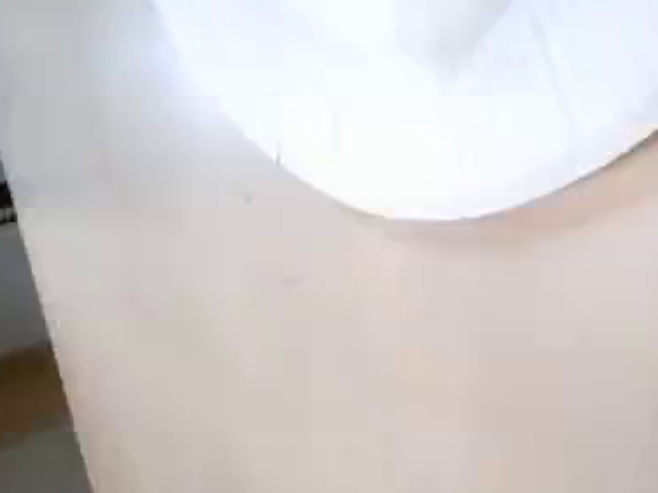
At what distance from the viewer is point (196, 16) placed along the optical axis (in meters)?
0.163

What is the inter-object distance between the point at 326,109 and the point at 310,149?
0.40 inches

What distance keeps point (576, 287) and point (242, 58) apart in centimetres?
9.6

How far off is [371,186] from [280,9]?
46mm

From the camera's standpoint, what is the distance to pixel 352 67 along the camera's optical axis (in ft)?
0.423

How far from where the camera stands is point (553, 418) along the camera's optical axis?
11.6cm

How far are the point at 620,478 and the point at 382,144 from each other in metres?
0.079

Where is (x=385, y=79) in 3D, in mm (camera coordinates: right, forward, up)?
(11, 123, 33)

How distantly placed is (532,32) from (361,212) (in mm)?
55

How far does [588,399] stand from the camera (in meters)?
0.110

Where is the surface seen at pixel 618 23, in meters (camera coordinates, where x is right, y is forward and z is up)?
(0.041, 0.089, 0.032)

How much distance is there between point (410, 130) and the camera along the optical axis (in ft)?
0.396

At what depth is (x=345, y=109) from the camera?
13.2cm

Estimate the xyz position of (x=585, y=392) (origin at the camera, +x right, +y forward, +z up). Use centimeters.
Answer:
(4.8, 11.0, -2.7)

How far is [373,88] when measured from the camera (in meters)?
0.126

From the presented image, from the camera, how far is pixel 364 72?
0.127 m

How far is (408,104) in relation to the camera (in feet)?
0.393
